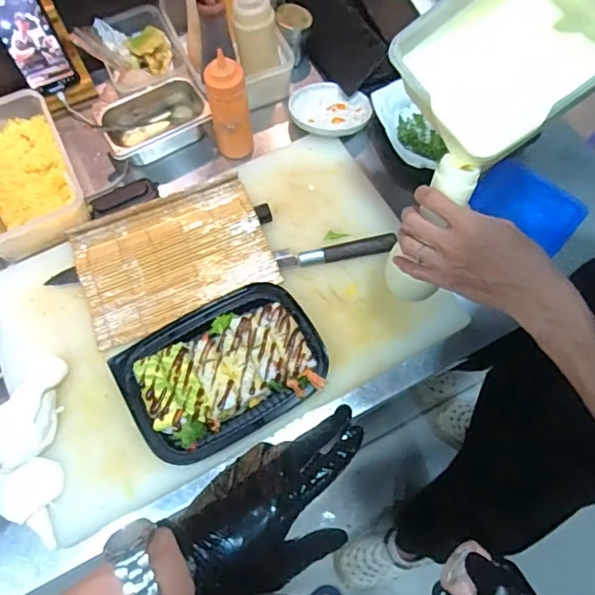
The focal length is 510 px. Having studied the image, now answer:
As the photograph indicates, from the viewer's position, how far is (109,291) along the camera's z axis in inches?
28.23

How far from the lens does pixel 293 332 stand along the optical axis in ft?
2.14

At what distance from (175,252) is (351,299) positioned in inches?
10.22

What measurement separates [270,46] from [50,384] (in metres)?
0.58

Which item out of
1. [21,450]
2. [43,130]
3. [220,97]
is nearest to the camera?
[21,450]

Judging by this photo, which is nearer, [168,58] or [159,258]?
[159,258]

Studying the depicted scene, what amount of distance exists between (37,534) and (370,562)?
900 mm

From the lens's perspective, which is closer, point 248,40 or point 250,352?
point 250,352

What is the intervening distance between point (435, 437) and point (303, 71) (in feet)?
3.29

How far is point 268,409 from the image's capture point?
655 millimetres

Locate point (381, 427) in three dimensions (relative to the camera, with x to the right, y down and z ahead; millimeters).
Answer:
(235, 360, 1410)

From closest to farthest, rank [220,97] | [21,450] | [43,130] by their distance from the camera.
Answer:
[21,450], [220,97], [43,130]

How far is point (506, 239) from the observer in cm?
45.1

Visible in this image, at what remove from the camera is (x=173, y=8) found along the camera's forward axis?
2.737 feet

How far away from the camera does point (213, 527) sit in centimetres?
35.4

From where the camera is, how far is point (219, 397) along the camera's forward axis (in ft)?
2.06

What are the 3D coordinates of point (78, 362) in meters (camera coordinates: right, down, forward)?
(-0.295, 0.087, 0.683)

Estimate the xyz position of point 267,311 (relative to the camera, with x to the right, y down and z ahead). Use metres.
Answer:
(-0.039, 0.018, 0.662)

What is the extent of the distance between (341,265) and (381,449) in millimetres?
835

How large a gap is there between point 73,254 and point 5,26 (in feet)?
1.11

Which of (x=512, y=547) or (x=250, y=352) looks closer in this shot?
(x=250, y=352)

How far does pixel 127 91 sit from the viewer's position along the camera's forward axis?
0.81m

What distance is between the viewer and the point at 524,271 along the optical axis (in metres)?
0.45
